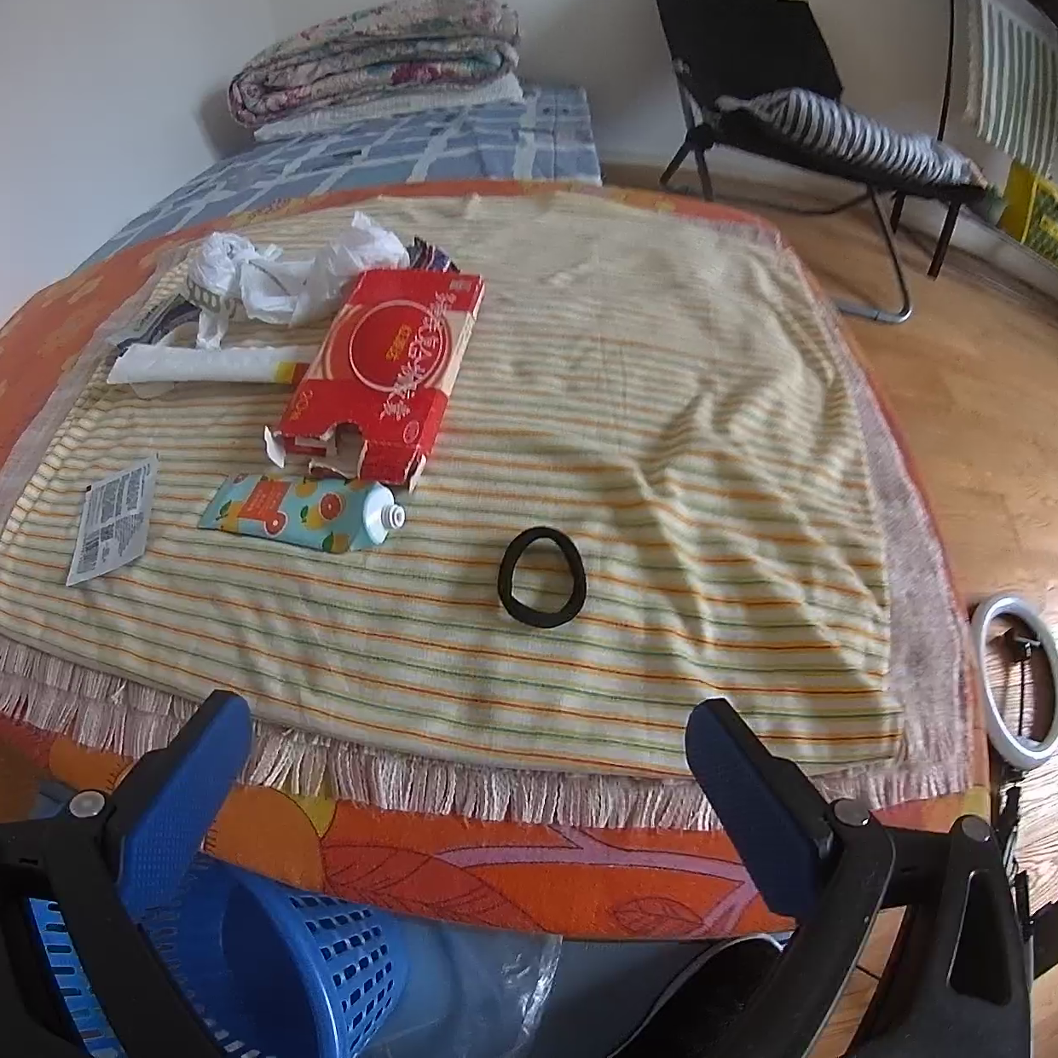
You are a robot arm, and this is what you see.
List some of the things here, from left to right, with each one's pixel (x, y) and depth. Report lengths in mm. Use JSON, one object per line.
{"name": "white plastic tube", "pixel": [140, 363], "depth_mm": 291}
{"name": "white plastic bag", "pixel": [270, 287], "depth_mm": 309}
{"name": "red cardboard box", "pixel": [372, 403], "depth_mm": 244}
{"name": "black hair tie", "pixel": [525, 615], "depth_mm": 194}

